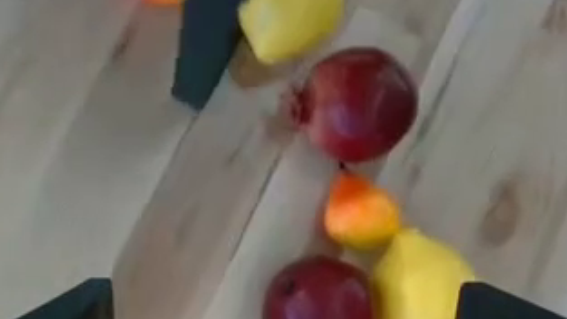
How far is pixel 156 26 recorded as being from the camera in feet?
0.853

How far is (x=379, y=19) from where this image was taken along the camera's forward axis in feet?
0.945

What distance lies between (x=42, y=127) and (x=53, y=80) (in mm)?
21

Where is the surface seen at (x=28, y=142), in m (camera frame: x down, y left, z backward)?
(-0.007, 0.107, -0.240)

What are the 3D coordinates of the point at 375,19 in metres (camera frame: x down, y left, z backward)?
(-0.065, -0.043, -0.288)

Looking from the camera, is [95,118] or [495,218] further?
[495,218]

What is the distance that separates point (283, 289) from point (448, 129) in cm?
11.9

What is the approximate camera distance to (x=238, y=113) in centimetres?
26.4

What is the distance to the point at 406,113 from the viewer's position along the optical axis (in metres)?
0.246

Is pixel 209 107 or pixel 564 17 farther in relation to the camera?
pixel 564 17

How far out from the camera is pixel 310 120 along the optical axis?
0.809 feet

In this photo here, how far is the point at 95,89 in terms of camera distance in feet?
0.819

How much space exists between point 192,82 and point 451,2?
0.144 m

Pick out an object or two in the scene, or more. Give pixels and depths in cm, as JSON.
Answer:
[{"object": "tiny orange fruit", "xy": [359, 211], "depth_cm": 24.9}]

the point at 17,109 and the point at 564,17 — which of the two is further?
the point at 564,17

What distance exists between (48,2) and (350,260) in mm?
174

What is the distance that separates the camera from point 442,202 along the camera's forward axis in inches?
11.22

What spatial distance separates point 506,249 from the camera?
0.293m
